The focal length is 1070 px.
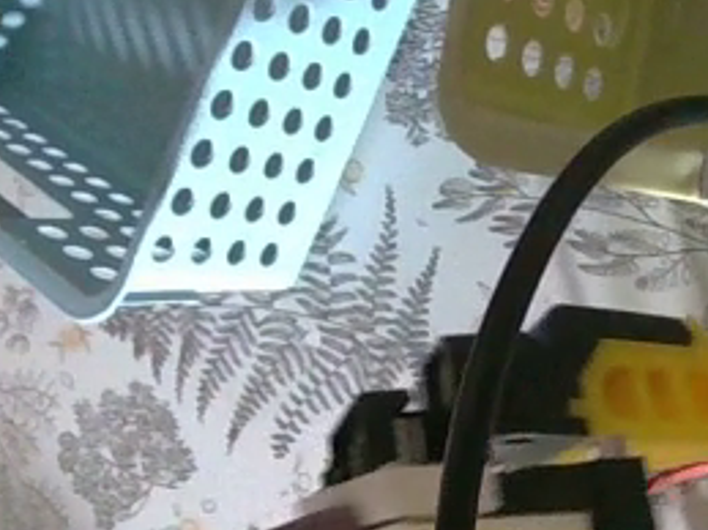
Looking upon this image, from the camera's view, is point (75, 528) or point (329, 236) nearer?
point (329, 236)

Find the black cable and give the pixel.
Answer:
(485, 356)

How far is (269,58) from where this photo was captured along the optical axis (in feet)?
0.99

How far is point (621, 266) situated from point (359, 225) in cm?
9.5

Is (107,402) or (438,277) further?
(107,402)

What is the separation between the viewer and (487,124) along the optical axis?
0.754 feet

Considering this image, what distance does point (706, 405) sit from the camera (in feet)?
0.70

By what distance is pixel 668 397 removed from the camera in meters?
0.21

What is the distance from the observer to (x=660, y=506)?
287 millimetres

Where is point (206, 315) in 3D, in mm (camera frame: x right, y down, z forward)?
(-53, 18, 396)

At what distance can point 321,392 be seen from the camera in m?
0.36

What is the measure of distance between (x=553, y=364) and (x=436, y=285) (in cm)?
14.0

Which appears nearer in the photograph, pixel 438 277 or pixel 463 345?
pixel 463 345

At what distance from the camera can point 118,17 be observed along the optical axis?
42.9cm

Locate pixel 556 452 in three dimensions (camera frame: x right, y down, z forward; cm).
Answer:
(3.7, 3.4, 19.3)

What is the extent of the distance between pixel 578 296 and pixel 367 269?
0.08 metres

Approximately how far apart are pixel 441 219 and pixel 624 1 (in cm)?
8.9

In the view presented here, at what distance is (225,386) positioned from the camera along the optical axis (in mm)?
388
